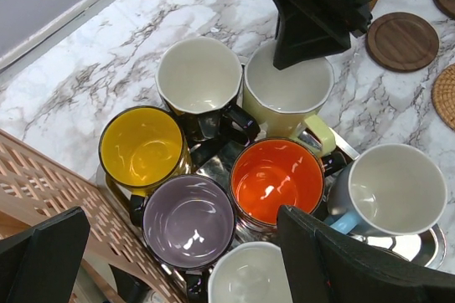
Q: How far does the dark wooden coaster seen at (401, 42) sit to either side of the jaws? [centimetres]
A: right 27.7 cm
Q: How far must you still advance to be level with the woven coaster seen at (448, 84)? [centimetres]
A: around 26.0 cm
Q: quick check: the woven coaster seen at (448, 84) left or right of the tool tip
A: right
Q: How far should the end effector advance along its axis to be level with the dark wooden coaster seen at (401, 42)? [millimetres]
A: around 319 mm
